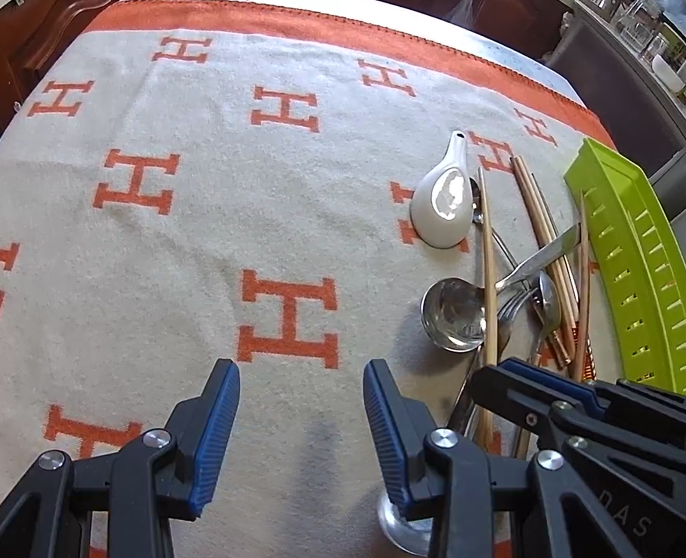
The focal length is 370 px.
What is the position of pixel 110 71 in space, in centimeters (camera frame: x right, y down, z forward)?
(-17.7, -16.3, 21.2)

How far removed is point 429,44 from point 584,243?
26.9 cm

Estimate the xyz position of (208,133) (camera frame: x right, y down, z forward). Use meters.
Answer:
(-0.082, -0.091, 0.206)

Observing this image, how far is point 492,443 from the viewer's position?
169 mm

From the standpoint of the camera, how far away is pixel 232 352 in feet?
0.511

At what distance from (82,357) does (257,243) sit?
0.340 feet

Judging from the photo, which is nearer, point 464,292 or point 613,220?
point 464,292

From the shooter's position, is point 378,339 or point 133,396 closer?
point 133,396

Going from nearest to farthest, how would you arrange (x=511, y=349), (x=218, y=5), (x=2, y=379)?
(x=2, y=379), (x=511, y=349), (x=218, y=5)

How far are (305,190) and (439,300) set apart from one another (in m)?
0.096

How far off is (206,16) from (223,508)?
1.269 feet

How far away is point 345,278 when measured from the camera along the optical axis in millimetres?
188

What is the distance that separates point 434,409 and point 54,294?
195 mm

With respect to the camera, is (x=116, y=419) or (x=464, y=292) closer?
(x=116, y=419)

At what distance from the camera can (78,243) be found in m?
0.154

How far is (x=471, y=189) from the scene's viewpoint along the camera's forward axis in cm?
23.9

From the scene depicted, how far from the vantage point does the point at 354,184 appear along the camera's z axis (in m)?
0.218

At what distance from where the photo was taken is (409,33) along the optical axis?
13.62 inches

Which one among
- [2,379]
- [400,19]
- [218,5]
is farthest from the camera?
[400,19]

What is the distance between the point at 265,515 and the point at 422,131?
0.266m

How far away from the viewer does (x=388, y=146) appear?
0.242 metres

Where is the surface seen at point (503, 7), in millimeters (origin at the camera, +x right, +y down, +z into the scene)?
(506, -788, 798)

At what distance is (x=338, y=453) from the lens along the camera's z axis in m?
0.149
